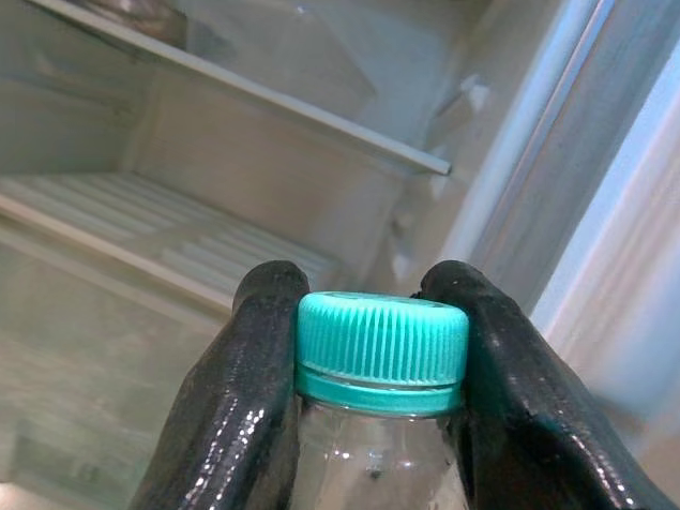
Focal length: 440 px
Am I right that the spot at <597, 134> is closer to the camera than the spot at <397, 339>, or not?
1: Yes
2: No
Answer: 2
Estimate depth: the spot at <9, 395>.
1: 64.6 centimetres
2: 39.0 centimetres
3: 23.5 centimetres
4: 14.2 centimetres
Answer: 2
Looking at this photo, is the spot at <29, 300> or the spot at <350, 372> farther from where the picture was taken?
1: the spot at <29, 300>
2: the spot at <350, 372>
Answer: 1
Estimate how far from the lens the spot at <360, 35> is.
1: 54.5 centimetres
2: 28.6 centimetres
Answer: 1
